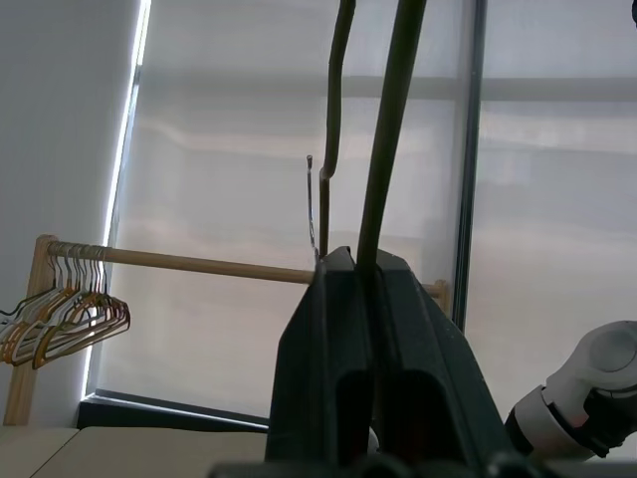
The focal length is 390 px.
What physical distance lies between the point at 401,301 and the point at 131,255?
75.6 centimetres

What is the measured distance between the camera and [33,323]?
61.2cm

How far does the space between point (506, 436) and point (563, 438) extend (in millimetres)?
324

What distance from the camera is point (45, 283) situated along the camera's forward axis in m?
0.71

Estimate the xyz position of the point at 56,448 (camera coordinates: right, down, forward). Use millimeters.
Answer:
(-420, 332, 620)

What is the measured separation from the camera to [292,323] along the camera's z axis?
0.07m

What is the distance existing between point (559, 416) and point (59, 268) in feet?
2.62

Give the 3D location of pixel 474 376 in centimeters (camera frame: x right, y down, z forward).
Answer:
(2.6, 2.3, 6.5)

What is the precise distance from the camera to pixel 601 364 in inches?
11.49

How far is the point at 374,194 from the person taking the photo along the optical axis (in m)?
0.08

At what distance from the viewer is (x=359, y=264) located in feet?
0.26

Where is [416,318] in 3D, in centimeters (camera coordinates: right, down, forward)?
(1.7, 1.3, 6.8)

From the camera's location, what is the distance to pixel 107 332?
78.2 cm

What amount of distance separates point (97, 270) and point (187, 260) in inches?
6.58

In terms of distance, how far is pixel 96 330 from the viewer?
75.4 cm

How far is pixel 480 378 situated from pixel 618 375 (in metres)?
0.30

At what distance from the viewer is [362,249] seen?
3.18 inches
